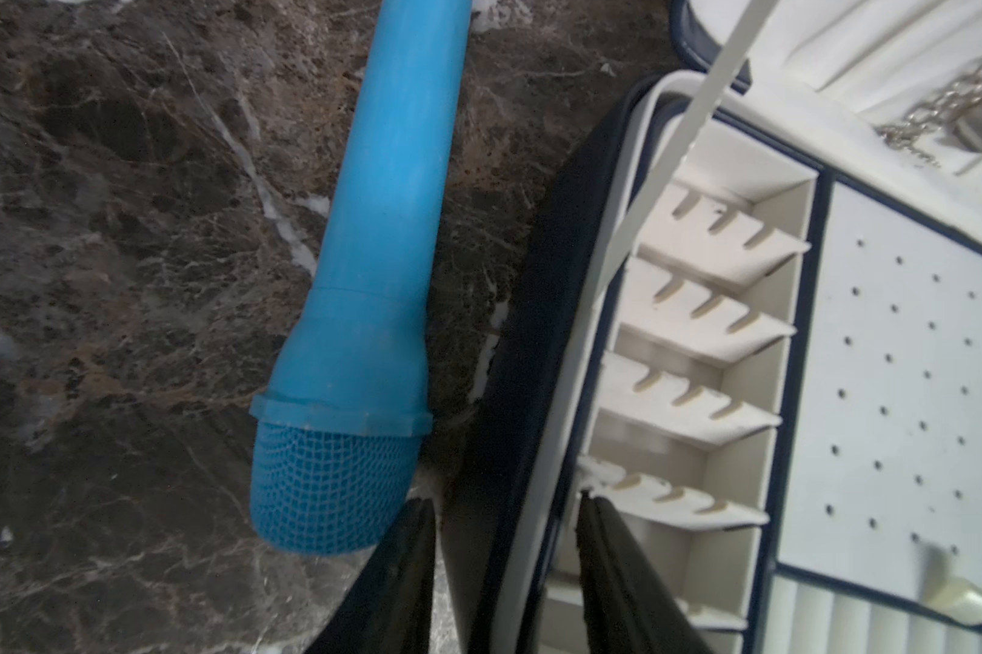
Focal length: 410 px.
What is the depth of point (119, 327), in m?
0.13
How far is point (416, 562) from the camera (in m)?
0.07
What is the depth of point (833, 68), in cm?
12.5
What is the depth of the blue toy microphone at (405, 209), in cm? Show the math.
Real size ≈ 17.2 cm
Endpoints: (298, 553), (470, 3)
Size in pixels = √((470 - 298)² + (553 - 3)²) = 576 px
Distance = focal length × real size / size in pixels = 410 × 17.2 / 576 = 12.2 cm
